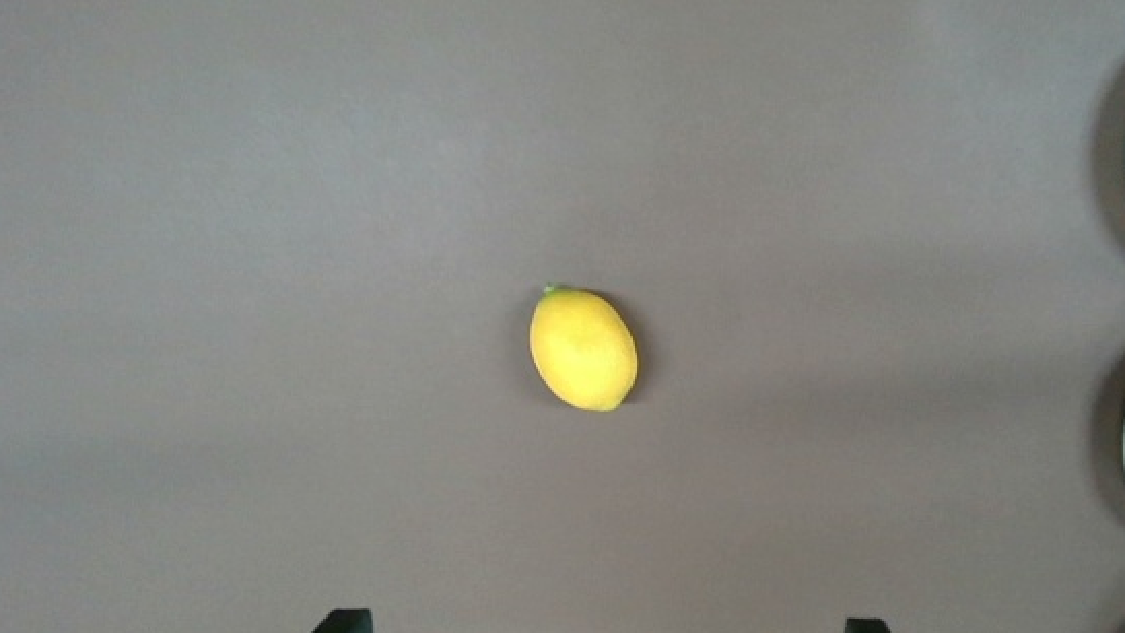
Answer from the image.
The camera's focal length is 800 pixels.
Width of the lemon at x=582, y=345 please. about 0.068 metres
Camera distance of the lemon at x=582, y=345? about 0.521 metres
